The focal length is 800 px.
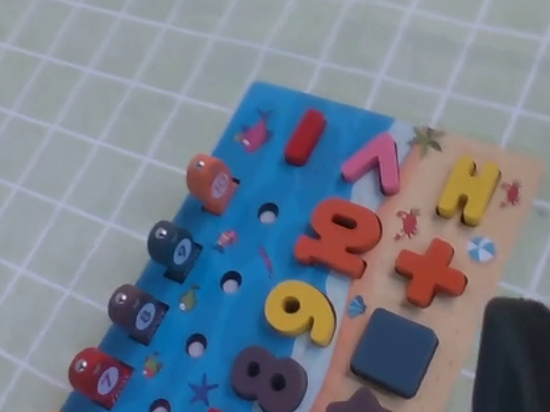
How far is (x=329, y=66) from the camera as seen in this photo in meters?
0.503

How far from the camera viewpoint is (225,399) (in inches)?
16.48

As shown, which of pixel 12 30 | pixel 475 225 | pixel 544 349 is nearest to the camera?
pixel 544 349

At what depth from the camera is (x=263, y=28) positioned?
53.6cm

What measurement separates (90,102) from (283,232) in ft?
0.634

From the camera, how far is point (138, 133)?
53.0cm

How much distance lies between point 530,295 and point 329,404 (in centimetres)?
11.2

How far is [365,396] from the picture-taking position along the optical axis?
39.0 centimetres

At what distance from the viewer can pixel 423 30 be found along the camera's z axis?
19.32 inches

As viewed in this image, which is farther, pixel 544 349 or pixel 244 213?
pixel 244 213

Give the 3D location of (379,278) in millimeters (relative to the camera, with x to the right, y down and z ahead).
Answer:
(55, 38, 423)

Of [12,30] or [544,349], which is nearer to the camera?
[544,349]

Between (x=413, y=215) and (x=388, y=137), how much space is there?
0.049 meters

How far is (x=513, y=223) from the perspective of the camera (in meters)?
0.415

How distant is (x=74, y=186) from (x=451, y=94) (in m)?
0.249

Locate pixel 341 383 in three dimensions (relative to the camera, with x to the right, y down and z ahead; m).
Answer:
(0.033, 0.089, 0.404)

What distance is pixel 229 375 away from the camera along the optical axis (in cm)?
42.2

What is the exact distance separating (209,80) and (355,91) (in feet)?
0.338

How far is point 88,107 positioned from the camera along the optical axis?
0.557 meters

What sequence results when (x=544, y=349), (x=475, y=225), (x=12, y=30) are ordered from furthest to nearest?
1. (x=12, y=30)
2. (x=475, y=225)
3. (x=544, y=349)

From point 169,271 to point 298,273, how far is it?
0.248 feet

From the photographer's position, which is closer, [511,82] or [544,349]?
[544,349]

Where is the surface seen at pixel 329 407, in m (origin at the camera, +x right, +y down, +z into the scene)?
(0.026, 0.098, 0.394)
